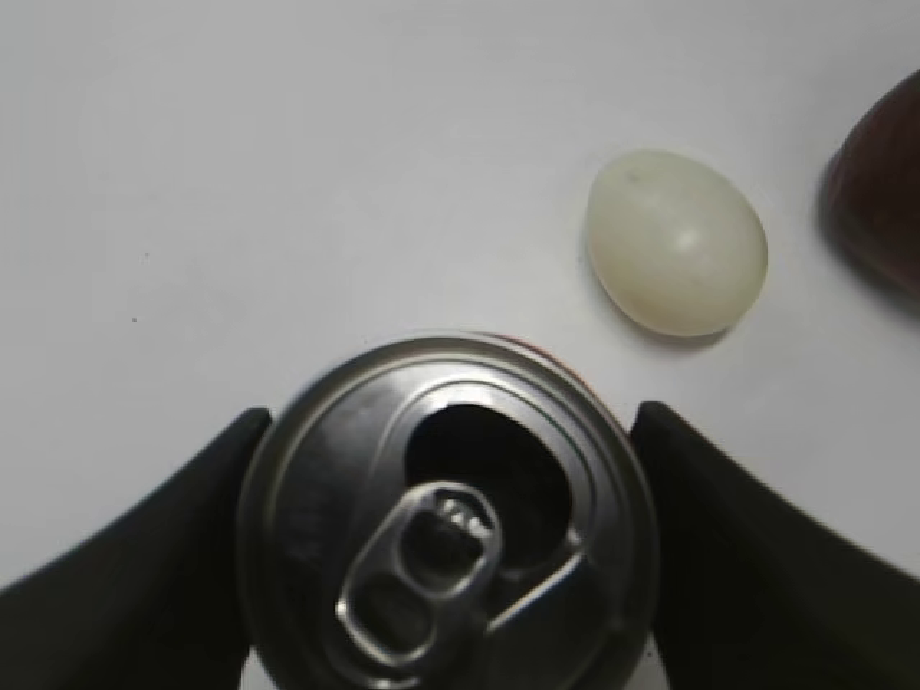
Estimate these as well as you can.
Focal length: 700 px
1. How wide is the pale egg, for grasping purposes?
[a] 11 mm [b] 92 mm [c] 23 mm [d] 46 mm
d
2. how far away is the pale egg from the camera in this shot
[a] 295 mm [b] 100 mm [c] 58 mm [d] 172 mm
d
